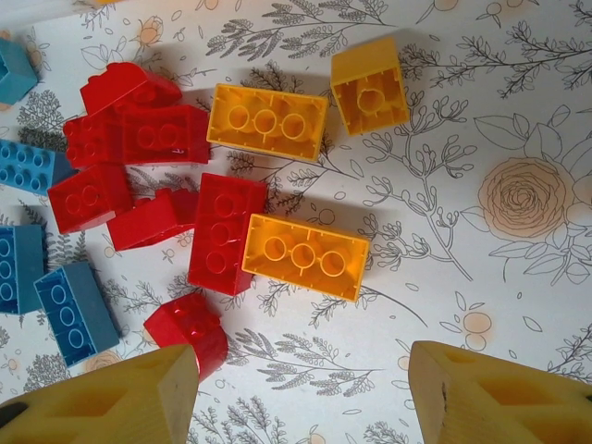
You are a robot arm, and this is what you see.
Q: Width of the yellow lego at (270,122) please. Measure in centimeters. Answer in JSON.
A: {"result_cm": 3}
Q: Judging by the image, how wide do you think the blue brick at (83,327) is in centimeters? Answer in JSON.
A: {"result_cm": 4}
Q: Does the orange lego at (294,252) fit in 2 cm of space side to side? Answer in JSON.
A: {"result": false}
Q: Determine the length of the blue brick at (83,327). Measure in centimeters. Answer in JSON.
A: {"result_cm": 6}
